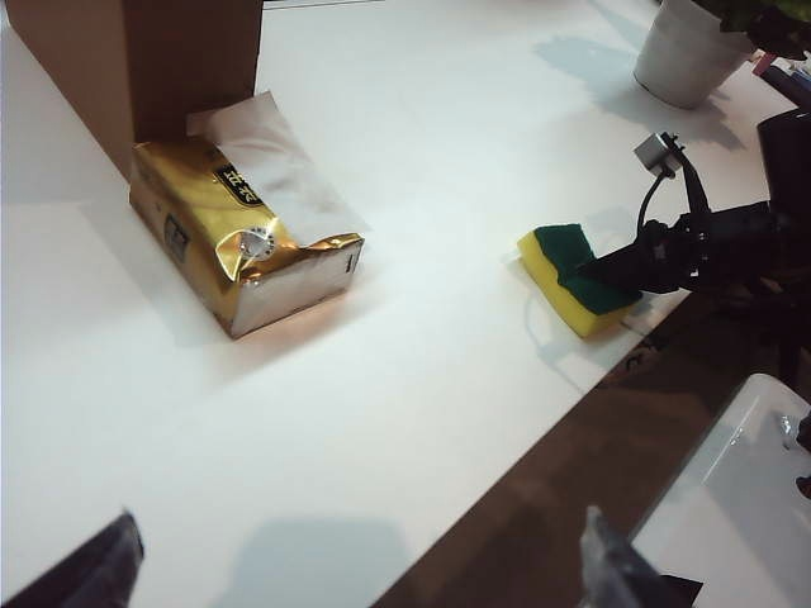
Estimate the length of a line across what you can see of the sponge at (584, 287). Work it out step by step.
True size ≈ 10.6 cm
Edges: (533, 231), (616, 322)
Size in the image = sqrt((616 - 533)^2 + (322 - 231)^2) = 123 px
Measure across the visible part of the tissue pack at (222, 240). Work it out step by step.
True size ≈ 15.1 cm
Edges: (131, 183), (320, 301)
Size in the image = sqrt((320 - 131)^2 + (301 - 183)^2) = 223 px
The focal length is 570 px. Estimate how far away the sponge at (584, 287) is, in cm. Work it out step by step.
Depth = focal length * true size / size in the image = 570 * 10.6 / 123 = 49.1 cm
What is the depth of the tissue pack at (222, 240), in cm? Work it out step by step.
Depth = focal length * true size / size in the image = 570 * 15.1 / 223 = 38.6 cm
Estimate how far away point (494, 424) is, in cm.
40.5
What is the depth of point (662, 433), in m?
1.492
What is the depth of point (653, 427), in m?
1.495
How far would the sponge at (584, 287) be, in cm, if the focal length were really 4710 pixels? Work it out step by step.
Depth = focal length * true size / size in the image = 4710 * 10.6 / 123 = 405.9 cm
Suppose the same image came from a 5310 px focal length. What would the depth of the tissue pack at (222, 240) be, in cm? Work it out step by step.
Depth = focal length * true size / size in the image = 5310 * 15.1 / 223 = 359.6 cm
